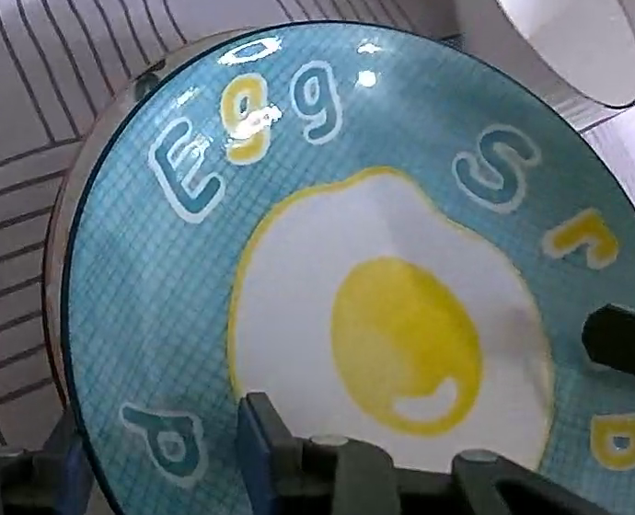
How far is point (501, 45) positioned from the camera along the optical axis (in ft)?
0.957

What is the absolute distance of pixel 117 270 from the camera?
0.170 m

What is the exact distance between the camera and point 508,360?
23.0 centimetres

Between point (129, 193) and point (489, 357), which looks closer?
point (129, 193)

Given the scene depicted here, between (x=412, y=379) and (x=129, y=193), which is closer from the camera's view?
(x=129, y=193)

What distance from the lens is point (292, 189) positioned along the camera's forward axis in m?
0.218

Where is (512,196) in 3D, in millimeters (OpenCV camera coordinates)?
(72, -22, 246)

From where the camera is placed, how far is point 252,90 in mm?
203

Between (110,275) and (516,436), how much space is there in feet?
0.452

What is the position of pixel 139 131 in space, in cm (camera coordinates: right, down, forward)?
(-4.6, -3.4, 17.6)

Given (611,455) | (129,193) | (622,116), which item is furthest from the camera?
(622,116)

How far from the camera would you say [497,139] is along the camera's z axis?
0.243m

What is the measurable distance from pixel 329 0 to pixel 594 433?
0.211m

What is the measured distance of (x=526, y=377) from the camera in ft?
0.745

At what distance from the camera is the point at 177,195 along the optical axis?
0.189 metres

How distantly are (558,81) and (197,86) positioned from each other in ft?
0.575

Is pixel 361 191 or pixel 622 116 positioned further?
pixel 622 116

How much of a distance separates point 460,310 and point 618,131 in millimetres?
218

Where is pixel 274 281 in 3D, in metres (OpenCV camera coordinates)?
(-0.013, 0.007, 0.208)

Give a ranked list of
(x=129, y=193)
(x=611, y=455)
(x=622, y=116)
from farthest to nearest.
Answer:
(x=622, y=116) → (x=611, y=455) → (x=129, y=193)

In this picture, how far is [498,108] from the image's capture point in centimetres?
24.1

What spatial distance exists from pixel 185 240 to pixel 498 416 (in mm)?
116

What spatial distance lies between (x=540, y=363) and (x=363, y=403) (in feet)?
0.219
